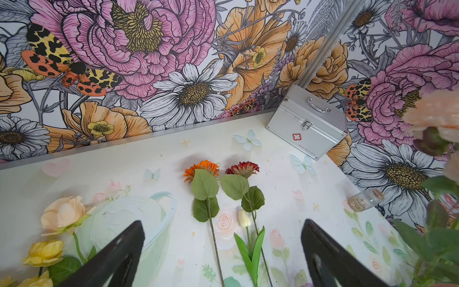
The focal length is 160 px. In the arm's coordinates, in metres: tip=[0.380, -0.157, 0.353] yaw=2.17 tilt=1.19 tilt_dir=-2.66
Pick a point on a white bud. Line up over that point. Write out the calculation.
White bud: at (244, 220)
Spot straight below the gripper: (181, 270)
Offset right in the image ≈ 0.144 m
Offset up in the image ≈ 0.098 m
Image right, in the arm's axes = (cos(yaw), sin(yaw)) = (cos(2.17), sin(2.17)) = (-0.564, 0.826)
Image up, in the arm's axes = (-sin(yaw), cos(yaw)) = (-0.826, -0.564)
Move = offset right × image right + offset up × image up = 0.144 × (-0.564, 0.826) + 0.098 × (-0.826, -0.564) = (-0.162, 0.064) m
New position = tip + move = (0.380, -0.157) + (-0.162, 0.064) = (0.218, -0.093) m
Distance to move = √((-0.162)² + 0.064²) = 0.174 m
Lined up before the move (within 0.02 m)? 0.174 ≥ 0.02, so no
